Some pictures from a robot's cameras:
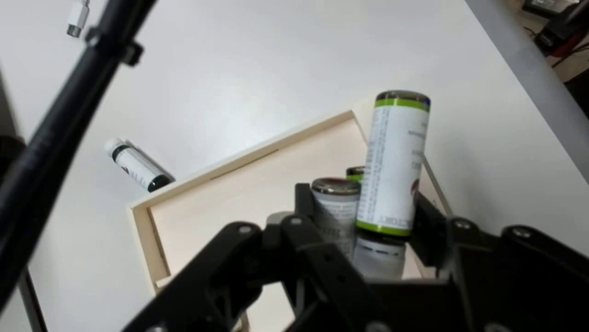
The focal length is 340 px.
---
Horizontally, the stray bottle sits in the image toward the left.
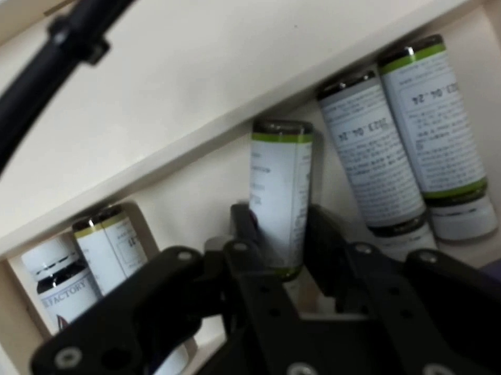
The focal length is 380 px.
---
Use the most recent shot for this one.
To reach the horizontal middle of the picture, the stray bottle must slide left.
